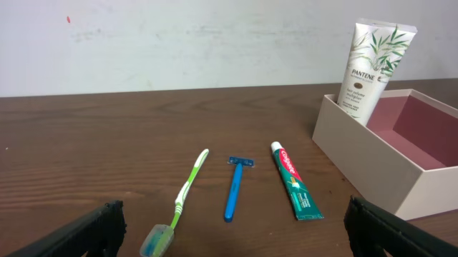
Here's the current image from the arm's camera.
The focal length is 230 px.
Q1. If you were aiming the camera, would you swing it left or right to put the white tube dead centre?
(A) left
(B) right
A1. B

Q2. Would taping a card over the right half of the image leave the white tube mostly uncovered?
(A) no
(B) yes
A2. A

